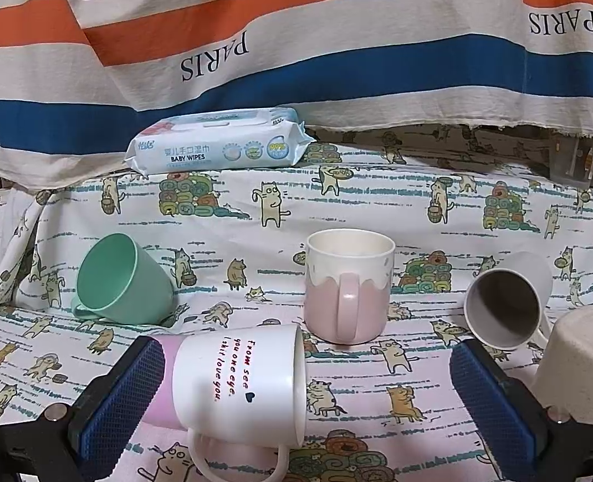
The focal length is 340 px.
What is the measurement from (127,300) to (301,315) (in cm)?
18.1

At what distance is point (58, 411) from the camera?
0.206 ft

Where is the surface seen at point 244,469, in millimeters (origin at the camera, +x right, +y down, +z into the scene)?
(-32, 139, 172)

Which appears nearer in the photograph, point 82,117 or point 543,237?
point 82,117

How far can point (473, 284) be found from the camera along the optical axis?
0.973ft

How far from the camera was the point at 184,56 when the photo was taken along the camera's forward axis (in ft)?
1.298

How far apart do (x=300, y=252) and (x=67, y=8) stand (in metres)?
0.432

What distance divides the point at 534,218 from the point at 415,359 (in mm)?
279

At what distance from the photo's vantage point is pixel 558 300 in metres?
0.398

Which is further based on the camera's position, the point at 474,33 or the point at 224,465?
the point at 474,33

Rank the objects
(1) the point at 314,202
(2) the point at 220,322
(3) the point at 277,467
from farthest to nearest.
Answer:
1. (1) the point at 314,202
2. (2) the point at 220,322
3. (3) the point at 277,467

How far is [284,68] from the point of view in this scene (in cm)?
40.0

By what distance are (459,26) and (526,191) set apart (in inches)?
9.03

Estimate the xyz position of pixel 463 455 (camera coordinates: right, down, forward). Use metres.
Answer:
(0.108, 0.140, 0.170)

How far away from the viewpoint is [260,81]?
1.364 feet

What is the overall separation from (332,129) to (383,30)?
0.503ft

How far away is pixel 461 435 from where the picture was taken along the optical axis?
0.188 metres

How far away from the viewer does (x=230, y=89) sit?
1.404 ft

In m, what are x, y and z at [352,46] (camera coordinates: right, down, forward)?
(0.067, -0.240, 0.368)

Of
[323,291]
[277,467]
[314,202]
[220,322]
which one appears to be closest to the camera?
[277,467]

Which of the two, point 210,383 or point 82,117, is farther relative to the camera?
point 82,117

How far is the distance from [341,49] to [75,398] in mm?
462

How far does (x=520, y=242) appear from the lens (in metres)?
0.393
